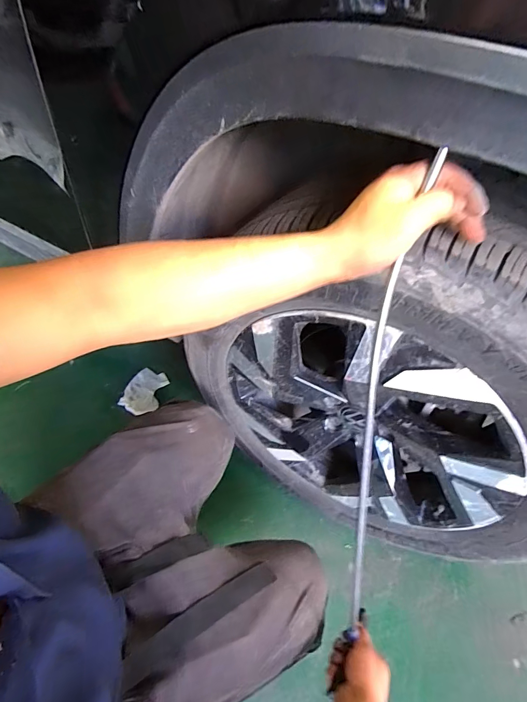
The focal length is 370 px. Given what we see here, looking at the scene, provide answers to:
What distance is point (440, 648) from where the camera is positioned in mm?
749

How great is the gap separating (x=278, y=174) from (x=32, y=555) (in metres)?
0.830

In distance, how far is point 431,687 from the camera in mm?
704

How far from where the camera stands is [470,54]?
10.23 inches

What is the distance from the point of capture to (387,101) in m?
0.299

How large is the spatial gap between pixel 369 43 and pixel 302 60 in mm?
56

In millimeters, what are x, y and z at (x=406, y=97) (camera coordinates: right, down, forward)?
(105, -187, 292)

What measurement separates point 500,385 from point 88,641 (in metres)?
0.467

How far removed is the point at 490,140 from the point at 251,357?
447mm

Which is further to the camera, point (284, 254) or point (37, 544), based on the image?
point (284, 254)

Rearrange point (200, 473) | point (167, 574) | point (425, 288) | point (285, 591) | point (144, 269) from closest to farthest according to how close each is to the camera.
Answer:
point (144, 269) → point (425, 288) → point (167, 574) → point (285, 591) → point (200, 473)

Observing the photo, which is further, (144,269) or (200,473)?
(200,473)

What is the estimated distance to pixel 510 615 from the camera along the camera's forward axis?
31.44 inches

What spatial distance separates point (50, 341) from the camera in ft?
1.035

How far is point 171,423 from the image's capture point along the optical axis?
64.0cm

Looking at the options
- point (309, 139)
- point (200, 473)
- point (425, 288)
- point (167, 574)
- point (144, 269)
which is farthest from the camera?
point (309, 139)

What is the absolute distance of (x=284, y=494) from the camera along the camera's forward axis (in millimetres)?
914

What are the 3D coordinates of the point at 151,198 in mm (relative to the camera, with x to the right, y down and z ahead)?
(-150, -201, 509)

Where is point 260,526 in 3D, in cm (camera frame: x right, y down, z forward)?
(-0.8, 42.1, 86.8)

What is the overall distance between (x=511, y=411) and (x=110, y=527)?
0.537 m

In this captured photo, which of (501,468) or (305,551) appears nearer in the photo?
(501,468)

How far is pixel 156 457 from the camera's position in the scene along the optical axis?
1.895ft

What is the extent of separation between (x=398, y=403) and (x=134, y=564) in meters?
0.468
